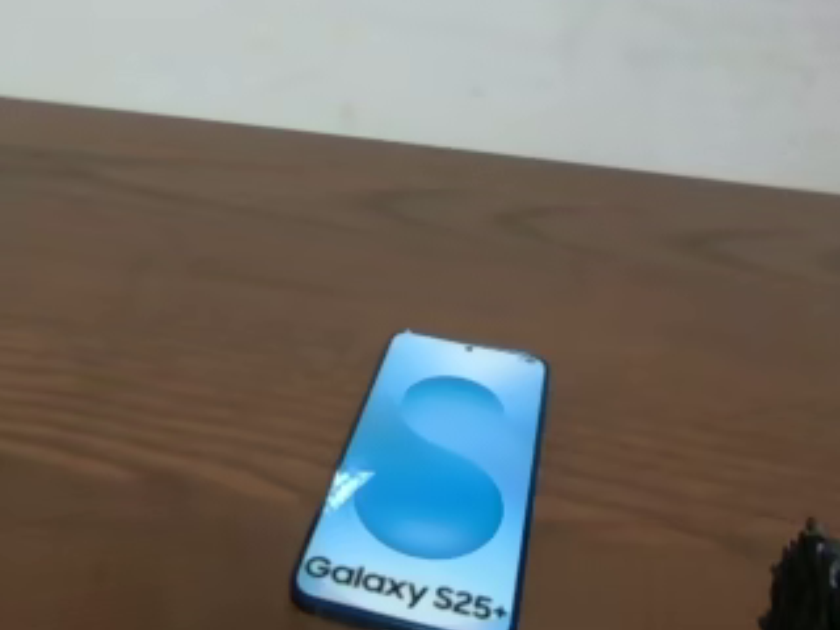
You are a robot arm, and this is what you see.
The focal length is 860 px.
Query: The phone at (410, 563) is on the left or the right of the end effector?
[A] left
[B] right
Result: B
Query: What's the remaining forward stroke to the phone?
[A] 8.8 in
[B] 5.8 in
Result: B
